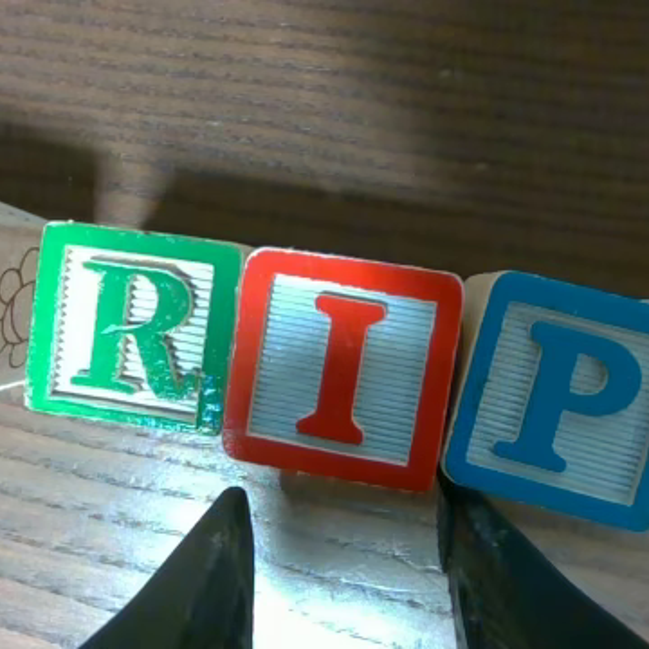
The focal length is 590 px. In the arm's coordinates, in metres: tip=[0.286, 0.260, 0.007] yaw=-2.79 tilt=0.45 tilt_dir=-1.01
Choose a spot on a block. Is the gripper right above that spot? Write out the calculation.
Block: pixel (348, 321)
Where the gripper would land: (342, 504)
Error right in the picture ≈ 0.003 m
Error up in the picture ≈ 0.034 m
Picture right, in the arm's axes = (cos(yaw), sin(yaw)) = (cos(-2.79), sin(-2.79)) = (-0.939, -0.344)
Picture up, in the arm's axes = (-sin(yaw), cos(yaw)) = (0.344, -0.939)
Move = error right · picture right + error up · picture up = 0.003 · (-0.939, -0.344) + 0.034 · (0.344, -0.939) = (0.009, -0.033) m
Target = tip + move = (0.286, 0.260) + (0.009, -0.033) = (0.295, 0.227) m
Distance to move = √(0.009² + (-0.033)²) = 0.034 m
Lined up (within 0.02 m)? 0.034 ≥ 0.02, so no
